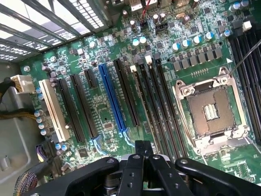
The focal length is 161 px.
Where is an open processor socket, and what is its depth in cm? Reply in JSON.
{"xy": [210, 112], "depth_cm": 20.6}
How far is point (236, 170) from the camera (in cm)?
21.0
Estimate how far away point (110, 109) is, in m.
0.220
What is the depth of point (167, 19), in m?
0.201
